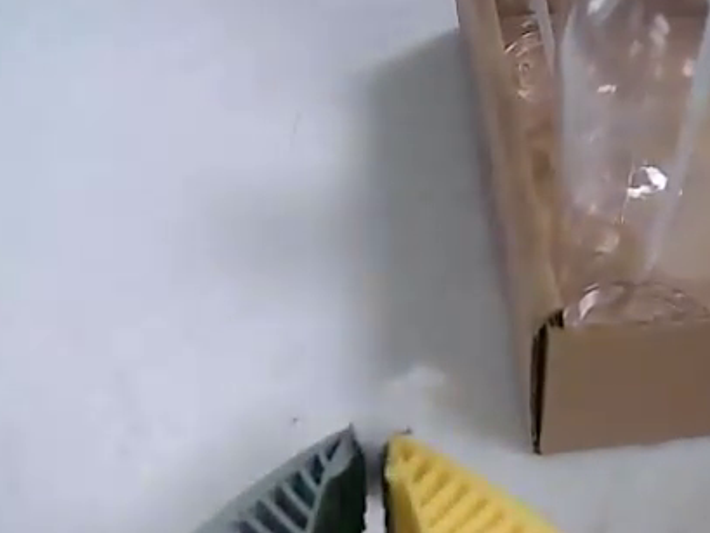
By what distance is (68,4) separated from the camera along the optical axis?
1.009 feet

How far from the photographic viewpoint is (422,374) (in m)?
0.186

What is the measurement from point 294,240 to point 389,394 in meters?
0.057

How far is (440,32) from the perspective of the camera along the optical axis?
0.886 ft

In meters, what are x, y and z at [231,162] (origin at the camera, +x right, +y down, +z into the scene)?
(-0.037, -0.031, 0.242)

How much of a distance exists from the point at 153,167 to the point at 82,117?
0.124 ft

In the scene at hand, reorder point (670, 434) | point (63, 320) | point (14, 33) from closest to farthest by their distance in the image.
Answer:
point (670, 434)
point (63, 320)
point (14, 33)

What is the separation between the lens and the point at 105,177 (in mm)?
245

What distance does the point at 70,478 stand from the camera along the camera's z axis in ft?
0.597

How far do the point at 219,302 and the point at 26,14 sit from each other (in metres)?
0.166

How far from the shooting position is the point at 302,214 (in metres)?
0.224

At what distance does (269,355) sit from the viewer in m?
0.195

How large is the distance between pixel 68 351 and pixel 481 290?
106mm

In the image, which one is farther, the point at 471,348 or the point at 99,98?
the point at 99,98

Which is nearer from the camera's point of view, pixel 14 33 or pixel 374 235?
pixel 374 235

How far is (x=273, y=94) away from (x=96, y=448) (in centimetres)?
12.7

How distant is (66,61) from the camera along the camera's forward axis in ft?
0.935

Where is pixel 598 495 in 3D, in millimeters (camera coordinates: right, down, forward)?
(52, 49, 161)

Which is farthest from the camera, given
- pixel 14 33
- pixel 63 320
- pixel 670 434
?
pixel 14 33

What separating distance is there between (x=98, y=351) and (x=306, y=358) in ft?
0.176

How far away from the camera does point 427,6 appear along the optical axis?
28.0 centimetres

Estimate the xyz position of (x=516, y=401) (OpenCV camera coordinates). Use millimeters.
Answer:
(37, 31, 178)
